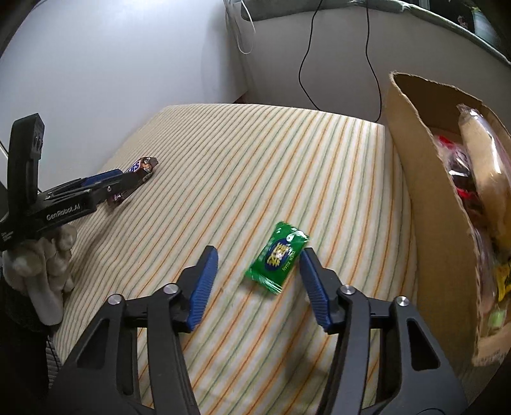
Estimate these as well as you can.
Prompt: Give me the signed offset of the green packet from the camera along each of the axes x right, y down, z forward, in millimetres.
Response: [9, 41, 115]

